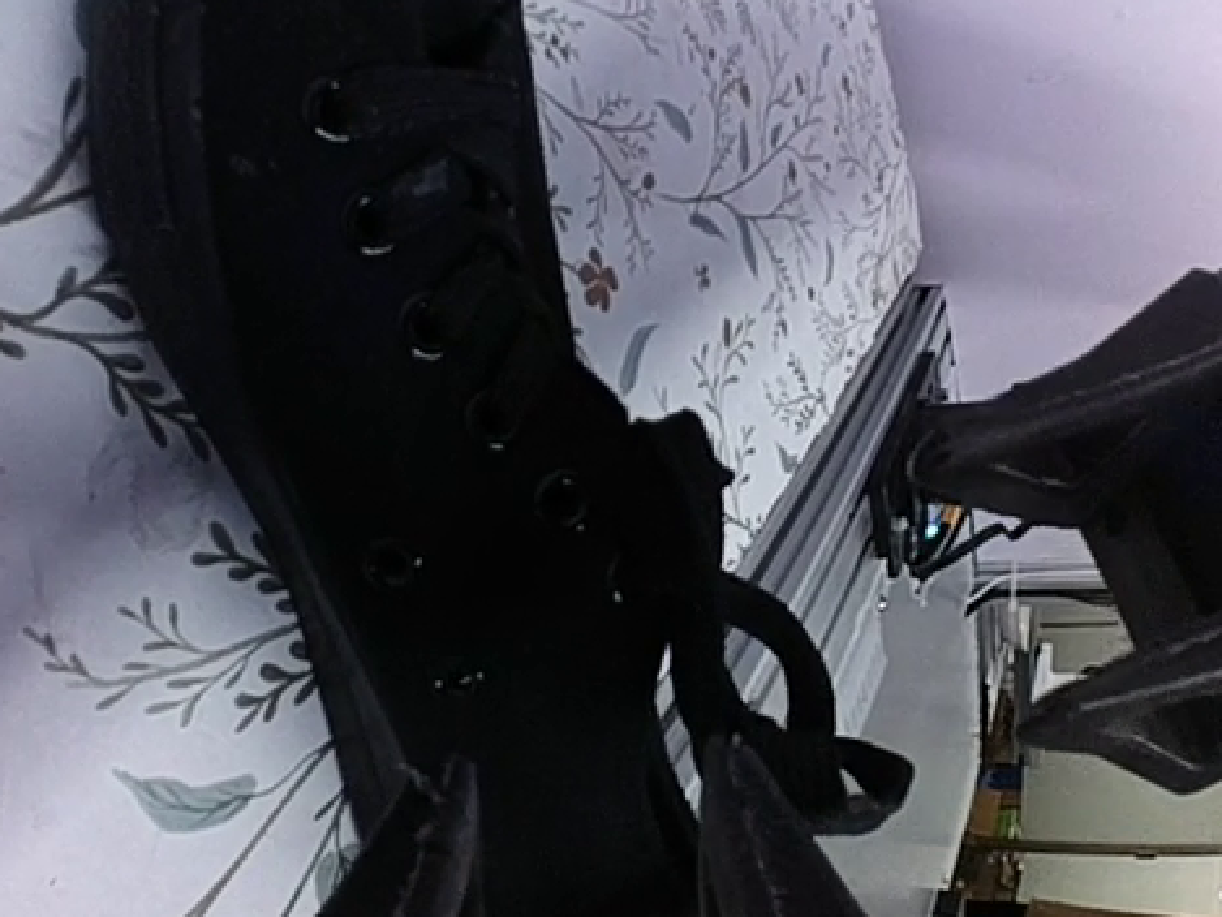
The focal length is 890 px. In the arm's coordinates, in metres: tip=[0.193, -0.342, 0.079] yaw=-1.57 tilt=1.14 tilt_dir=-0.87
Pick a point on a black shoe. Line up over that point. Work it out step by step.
Black shoe: at (316, 126)
Going straight down, the gripper lands at: (211, 685)
Offset right in the picture ~ -0.016 m, ignoring height (the point only appears right of the landing spot because of the viewpoint)
Offset up in the picture ~ 0.081 m
Picture right, in the arm's axes = (cos(yaw), sin(yaw)) = (cos(-1.57), sin(-1.57)) = (0.001, -1.000)
Picture up, in the arm's axes = (-sin(yaw), cos(yaw)) = (1.000, 0.001)
Move = offset right * picture right + offset up * picture up = -0.016 * (0.001, -1.000) + 0.081 * (1.000, 0.001) = (0.081, 0.016) m
Target = tip + move = (0.193, -0.342) + (0.081, 0.016) = (0.274, -0.326) m
Distance to move = sqrt(0.081**2 + 0.016**2) = 0.083 m
Already lined up (within 0.02 m)? 0.083 >= 0.02, so no
